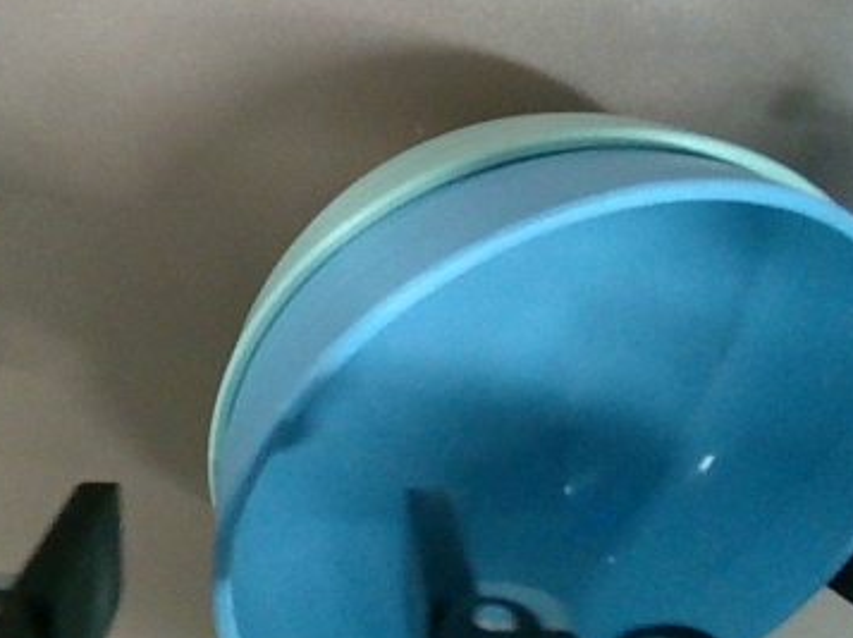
What's the approach distance from the fingertips to the blue bowl at (653,362), in cm? Format: JSON
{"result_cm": 3.8}
left or right to line up w/ the blue bowl at (653,362)? Format: JSON
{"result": "right"}
Does pointing the jaws straight at the blue bowl at (653,362) require an upward or a downward shift in the gripper camera image? Format: JSON
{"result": "up"}
